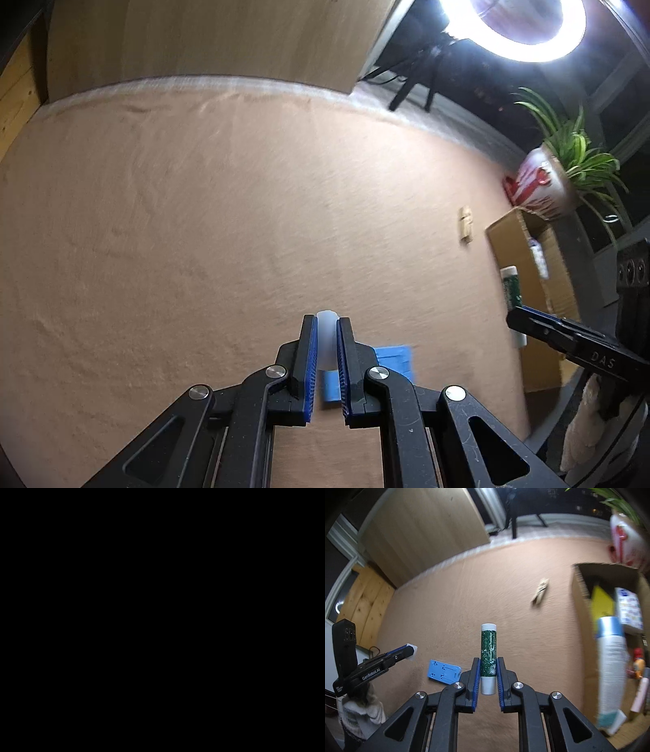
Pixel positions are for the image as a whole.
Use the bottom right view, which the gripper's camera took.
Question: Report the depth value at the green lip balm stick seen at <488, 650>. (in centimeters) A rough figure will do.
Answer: 11

